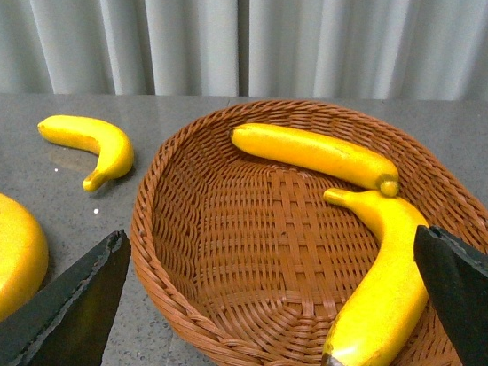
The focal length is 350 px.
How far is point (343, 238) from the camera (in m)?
0.311
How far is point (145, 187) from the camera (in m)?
0.288
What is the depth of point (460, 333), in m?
0.083
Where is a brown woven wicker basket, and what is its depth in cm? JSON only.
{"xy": [247, 261], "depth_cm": 28.8}
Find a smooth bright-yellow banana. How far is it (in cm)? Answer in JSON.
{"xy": [334, 157], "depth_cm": 36.5}
